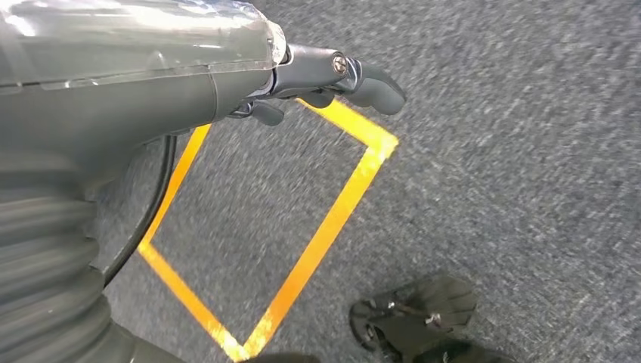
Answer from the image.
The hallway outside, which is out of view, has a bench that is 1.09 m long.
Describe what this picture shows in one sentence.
A dark robot arm with a ribbed sleeve and black fingers reaches over a grey carpet marked with a four-sided outline of orange tape, with a dark foot-like part near the bottom.

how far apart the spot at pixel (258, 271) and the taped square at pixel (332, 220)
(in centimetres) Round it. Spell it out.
Thirteen centimetres

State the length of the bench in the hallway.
The bench in the hallway is 1.09 m long.

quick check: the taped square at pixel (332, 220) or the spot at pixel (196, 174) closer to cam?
The taped square at pixel (332, 220)

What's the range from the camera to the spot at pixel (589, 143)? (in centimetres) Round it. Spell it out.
Thirty-one centimetres

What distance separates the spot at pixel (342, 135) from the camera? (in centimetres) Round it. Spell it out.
Forty-two centimetres

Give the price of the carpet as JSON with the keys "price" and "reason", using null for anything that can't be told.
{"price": null, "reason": "The photo doesn't show what the carpet cost."}

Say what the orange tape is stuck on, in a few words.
On the grey carpet.

